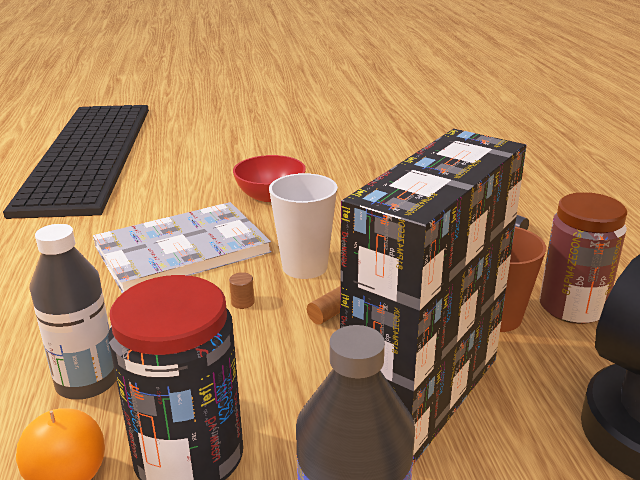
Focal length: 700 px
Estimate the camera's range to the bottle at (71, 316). about 23.5 inches
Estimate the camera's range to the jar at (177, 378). about 18.9 inches
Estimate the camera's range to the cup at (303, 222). about 30.2 inches
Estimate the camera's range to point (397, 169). about 20.9 inches
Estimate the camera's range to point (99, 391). about 25.3 inches
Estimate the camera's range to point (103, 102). about 54.6 inches
